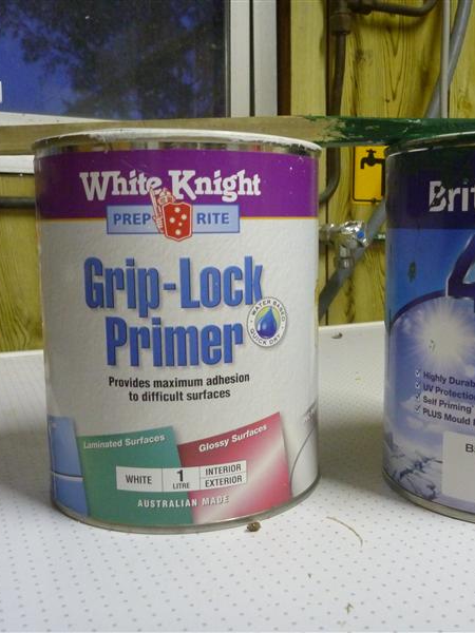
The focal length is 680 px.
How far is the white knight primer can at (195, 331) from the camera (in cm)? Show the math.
Edges: (177, 129), (177, 531)
Actual size ≈ 16.2 cm
Size in the image = 531 - 129 = 402 px
Distance = focal length · actual size / size in the image = 680 · 16.2 / 402 = 27.4 cm
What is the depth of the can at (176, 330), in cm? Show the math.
Edges: (176, 129), (176, 531)
Actual size ≈ 16.2 cm
Size in the image = 531 - 129 = 402 px
Distance = focal length · actual size / size in the image = 680 · 16.2 / 402 = 27.4 cm
